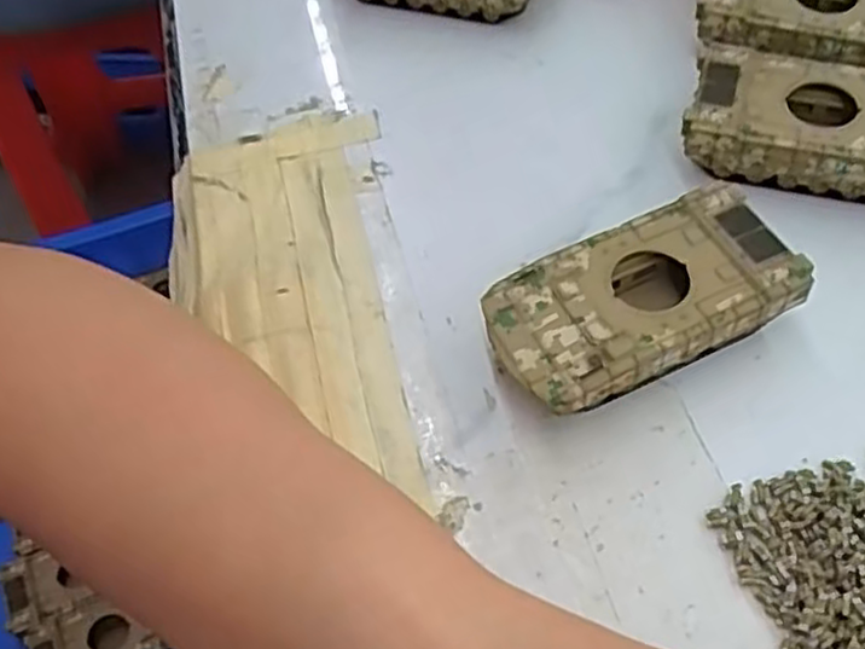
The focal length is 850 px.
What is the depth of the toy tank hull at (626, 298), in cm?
27.5
